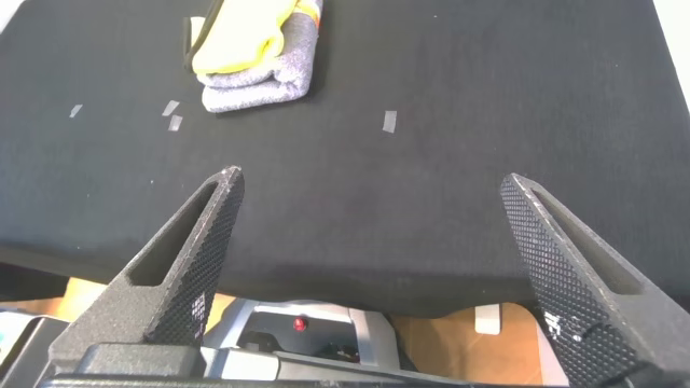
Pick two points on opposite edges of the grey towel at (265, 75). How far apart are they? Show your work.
Physical span ≈ 17.2 cm
Edges: (210, 111), (315, 43)
Span in the image = √((315 - 210)² + (111 - 43)²) = 125 px
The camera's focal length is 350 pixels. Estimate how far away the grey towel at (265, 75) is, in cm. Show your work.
Depth = focal length × physical span / span in the image = 350 × 17.2 / 125 = 48.2 cm
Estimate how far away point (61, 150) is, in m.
0.560
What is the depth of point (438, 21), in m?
0.464
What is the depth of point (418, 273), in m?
0.333
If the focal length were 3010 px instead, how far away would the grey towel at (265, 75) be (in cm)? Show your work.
Depth = focal length × physical span / span in the image = 3010 × 17.2 / 125 = 414.2 cm
